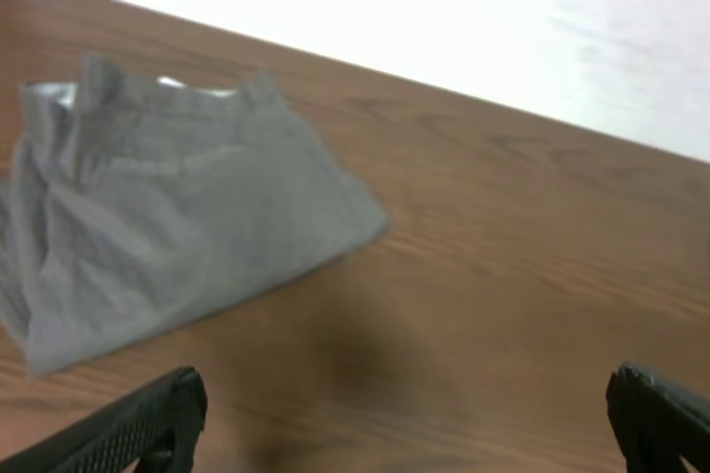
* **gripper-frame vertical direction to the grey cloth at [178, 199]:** down
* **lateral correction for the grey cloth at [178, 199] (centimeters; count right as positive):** -21
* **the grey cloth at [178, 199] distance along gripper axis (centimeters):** 29
